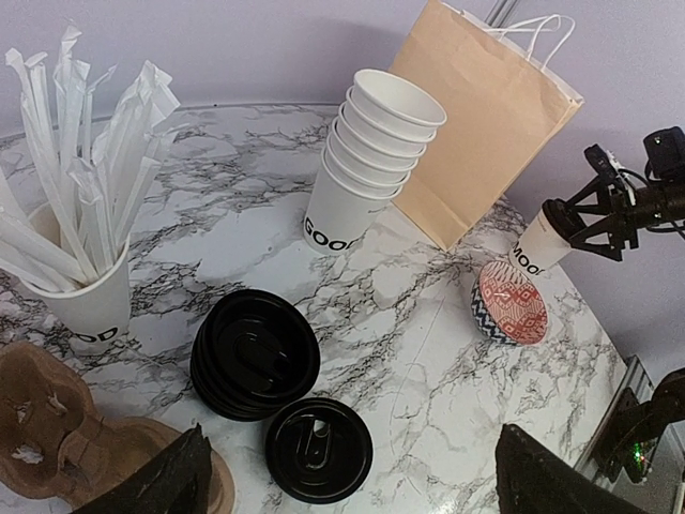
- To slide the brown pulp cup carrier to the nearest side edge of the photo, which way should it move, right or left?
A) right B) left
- B) left
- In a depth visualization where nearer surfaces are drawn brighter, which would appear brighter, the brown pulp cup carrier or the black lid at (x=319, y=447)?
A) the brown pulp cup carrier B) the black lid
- A) the brown pulp cup carrier
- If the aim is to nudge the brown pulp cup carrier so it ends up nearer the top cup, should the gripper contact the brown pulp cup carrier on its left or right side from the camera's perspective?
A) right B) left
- B) left
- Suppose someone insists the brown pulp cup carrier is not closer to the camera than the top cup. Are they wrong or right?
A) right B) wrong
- B) wrong
